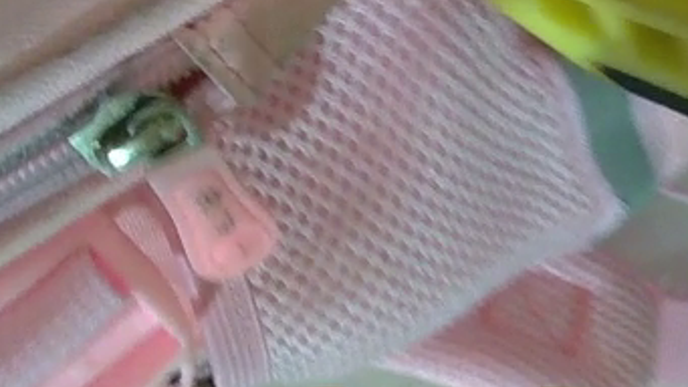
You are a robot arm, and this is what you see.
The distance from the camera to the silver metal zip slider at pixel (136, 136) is 11 cm.
